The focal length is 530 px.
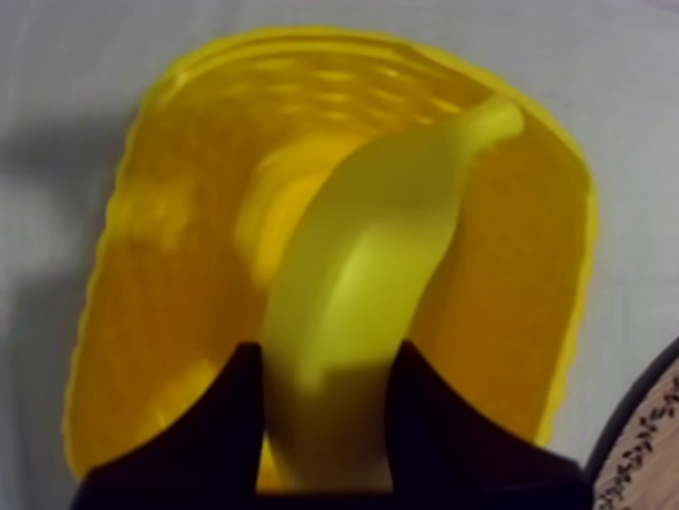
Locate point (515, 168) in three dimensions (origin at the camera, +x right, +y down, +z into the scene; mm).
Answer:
(81, -40, 230)

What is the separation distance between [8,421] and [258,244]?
0.201 meters

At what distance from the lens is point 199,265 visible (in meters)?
0.263

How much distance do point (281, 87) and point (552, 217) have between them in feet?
0.435

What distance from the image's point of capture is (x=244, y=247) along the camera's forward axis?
0.285m

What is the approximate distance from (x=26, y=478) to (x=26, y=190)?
0.187 meters

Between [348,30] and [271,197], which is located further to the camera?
[271,197]

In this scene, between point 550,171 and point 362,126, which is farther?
point 362,126

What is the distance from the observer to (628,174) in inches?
12.52

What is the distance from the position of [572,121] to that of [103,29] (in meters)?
0.317

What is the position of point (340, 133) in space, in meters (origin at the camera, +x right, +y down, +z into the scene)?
(0.001, -0.066, 0.282)

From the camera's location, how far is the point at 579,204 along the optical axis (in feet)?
0.648

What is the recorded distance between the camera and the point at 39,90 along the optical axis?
11.51 inches

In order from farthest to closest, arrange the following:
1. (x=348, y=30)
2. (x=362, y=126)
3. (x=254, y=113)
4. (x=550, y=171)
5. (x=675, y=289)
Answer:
(x=675, y=289), (x=362, y=126), (x=254, y=113), (x=550, y=171), (x=348, y=30)

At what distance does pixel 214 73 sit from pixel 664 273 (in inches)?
12.30

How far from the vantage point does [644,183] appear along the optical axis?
1.044 feet

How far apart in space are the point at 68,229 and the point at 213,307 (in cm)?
10.7

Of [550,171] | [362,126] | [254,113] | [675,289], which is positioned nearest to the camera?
[550,171]

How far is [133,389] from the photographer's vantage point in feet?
0.695

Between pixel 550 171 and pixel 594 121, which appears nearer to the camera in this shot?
pixel 550 171

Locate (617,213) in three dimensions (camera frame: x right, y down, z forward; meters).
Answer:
(0.186, -0.028, 0.315)

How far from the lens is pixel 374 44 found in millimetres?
188

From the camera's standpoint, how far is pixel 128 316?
207 millimetres
